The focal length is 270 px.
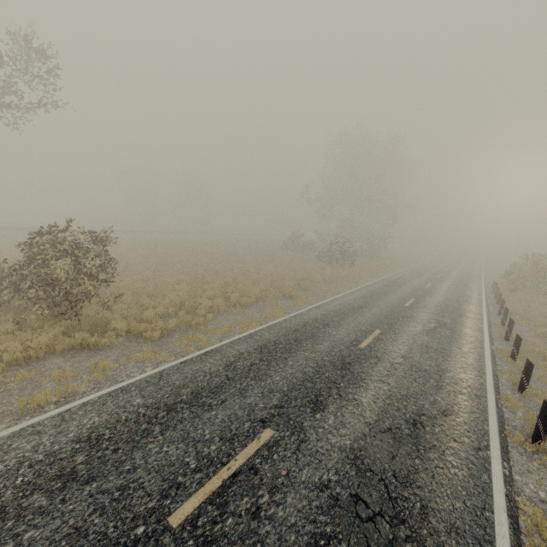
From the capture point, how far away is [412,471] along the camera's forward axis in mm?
4828

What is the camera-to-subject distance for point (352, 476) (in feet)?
15.0

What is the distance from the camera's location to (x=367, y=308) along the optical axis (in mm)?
14320

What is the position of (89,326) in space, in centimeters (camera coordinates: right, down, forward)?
(-630, 183, 936)

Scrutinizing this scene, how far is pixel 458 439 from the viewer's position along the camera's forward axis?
5.72 metres

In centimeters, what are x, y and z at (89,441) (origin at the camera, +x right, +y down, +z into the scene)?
(-325, 296, 482)

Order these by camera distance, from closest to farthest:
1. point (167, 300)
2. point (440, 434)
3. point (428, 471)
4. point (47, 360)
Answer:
point (428, 471) < point (440, 434) < point (47, 360) < point (167, 300)

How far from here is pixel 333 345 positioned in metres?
9.45

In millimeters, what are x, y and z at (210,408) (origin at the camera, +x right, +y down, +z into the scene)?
(-1344, 2898, 5852)

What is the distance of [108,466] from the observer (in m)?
4.36

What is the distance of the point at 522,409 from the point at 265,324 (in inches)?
321

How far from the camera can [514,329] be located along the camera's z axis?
13797mm

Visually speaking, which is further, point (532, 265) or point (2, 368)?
point (532, 265)

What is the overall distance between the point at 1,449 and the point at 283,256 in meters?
28.4

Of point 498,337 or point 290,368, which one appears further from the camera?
point 498,337

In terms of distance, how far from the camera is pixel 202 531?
3576 mm

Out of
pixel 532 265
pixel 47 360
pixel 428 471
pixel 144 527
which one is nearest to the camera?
pixel 144 527

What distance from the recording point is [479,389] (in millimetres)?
7766

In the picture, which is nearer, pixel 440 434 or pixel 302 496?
pixel 302 496

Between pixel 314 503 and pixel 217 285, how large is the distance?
12339 millimetres
